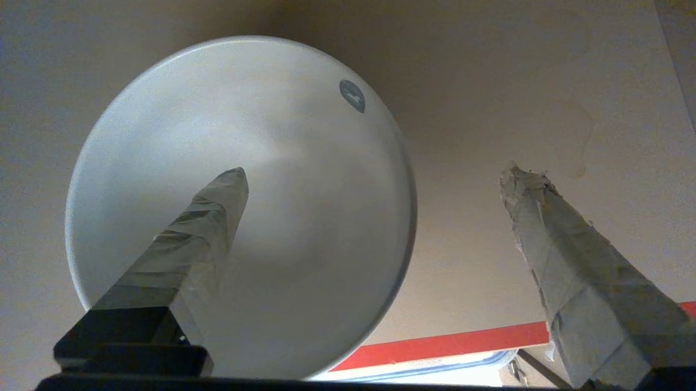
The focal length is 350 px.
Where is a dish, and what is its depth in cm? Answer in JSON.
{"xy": [305, 218], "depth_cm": 16.1}
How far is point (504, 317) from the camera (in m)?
0.161
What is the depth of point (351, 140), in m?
0.142
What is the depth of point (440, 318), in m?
0.164
